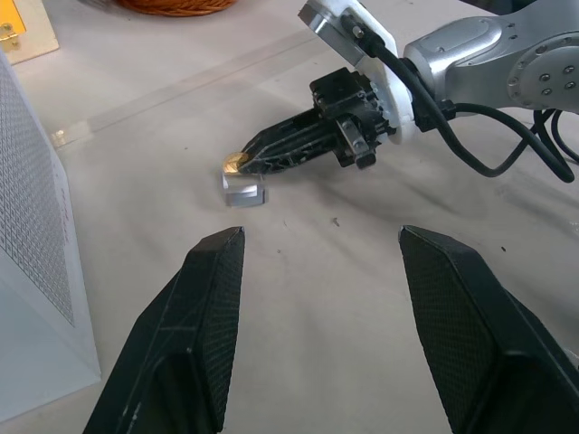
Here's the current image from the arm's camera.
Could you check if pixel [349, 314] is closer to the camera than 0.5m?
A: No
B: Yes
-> B
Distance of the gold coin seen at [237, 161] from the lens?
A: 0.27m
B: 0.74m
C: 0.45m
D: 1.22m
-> A
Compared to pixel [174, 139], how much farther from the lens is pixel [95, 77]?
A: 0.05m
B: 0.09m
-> A
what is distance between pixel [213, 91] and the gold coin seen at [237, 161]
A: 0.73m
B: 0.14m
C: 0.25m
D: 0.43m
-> B
